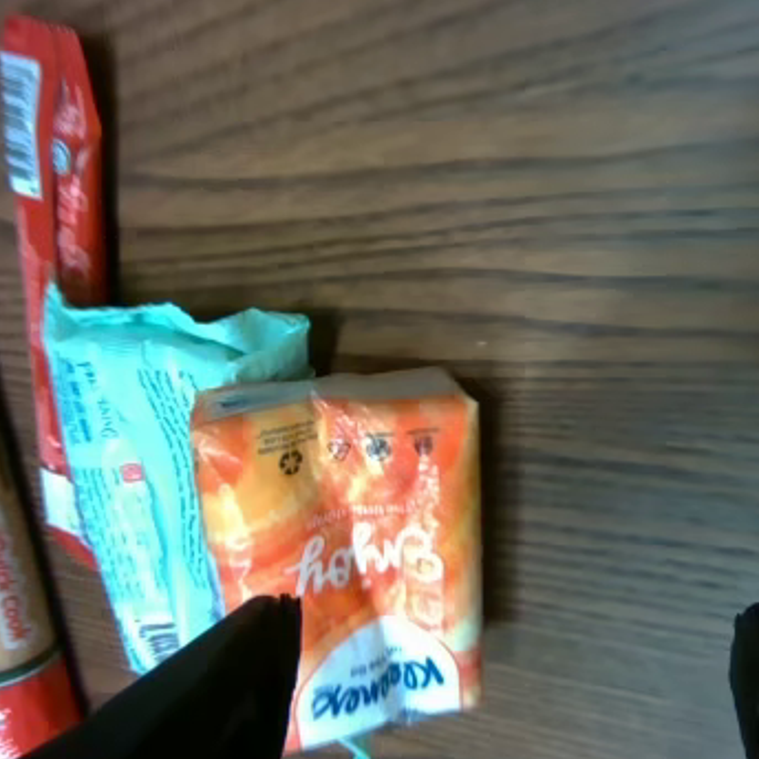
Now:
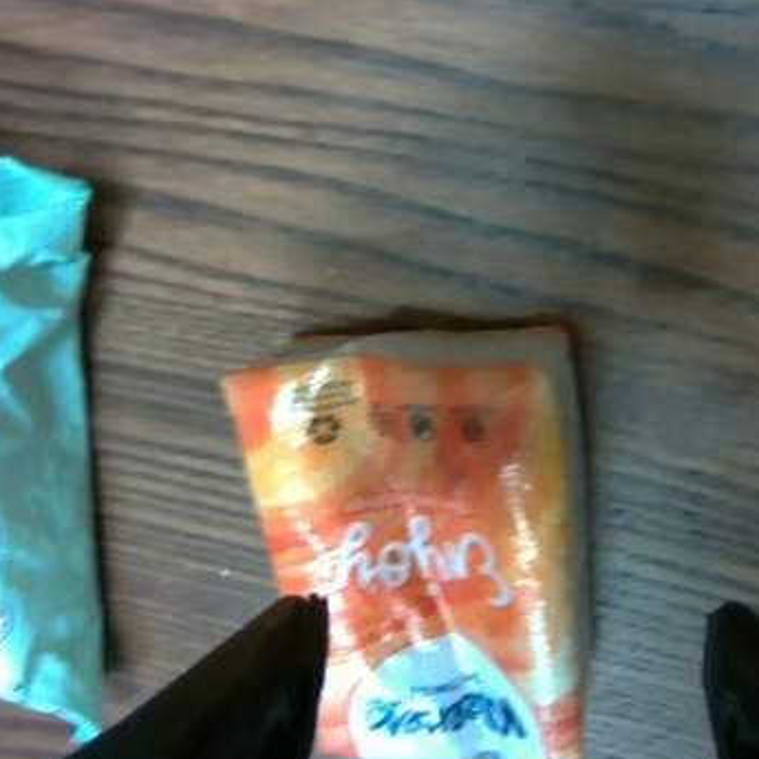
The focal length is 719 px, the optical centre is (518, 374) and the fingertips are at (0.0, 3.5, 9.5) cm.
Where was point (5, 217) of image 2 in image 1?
[257, 351]
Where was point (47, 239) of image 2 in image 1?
[285, 361]
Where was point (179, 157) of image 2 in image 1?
[357, 278]
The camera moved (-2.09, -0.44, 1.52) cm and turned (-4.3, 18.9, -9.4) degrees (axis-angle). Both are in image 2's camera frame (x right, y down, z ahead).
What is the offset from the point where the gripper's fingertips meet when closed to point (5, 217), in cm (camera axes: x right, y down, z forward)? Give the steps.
Same point in image 1: (257, 351)
Lens distortion: too large to triangulate
Depth by eye ≈ 10.8 cm
Right of the camera = (x − centre x) × depth / focal length = (5 − 518) × 10.8 / 719 = -7.7 cm
Down from the camera = (y − centre y) × depth / focal length = (217 − 374) × 10.8 / 719 = -2.4 cm
From the fingertips = (right, down, depth) − fingertips = (-7.7, -2.4, 10.8) − (0.0, 3.5, 9.5) = (-7.7, -5.9, 1.3) cm
Between the fingers? no
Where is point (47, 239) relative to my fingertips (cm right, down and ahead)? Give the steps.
Same point in image 1: (285, 361)
Lens distortion: small
With the camera's turn undone = (285, 361) rotated by (4.3, -18.9, 9.4) degrees = (-11, 231)
Parallax in x = -11 − 47 = -58 px
Pixels from centre = -11 − 518 = -529 px
Depth = (focal length × move right − pixels from centre × move ahead) / parallax = (719 × (-2.09) − (-529) × 1.52) / (-58) = (-1502.71 − (-804.08)) / (-58) = -698.63 / (-58) = 12.0 cm
Right of the camera = (x − centre x) × depth / focal length = (47 − 518) × 12.0 / 719 = -7.9 cm
Down from the camera = (y − centre y) × depth / focal length = (239 − 374) × 12.0 / 719 = -2.3 cm
From the fingertips = (right, down, depth) − fingertips = (-7.9, -2.3, 12.0) − (0.0, 3.5, 9.5) = (-7.9, -5.8, 2.5) cm
Between the fingers? no
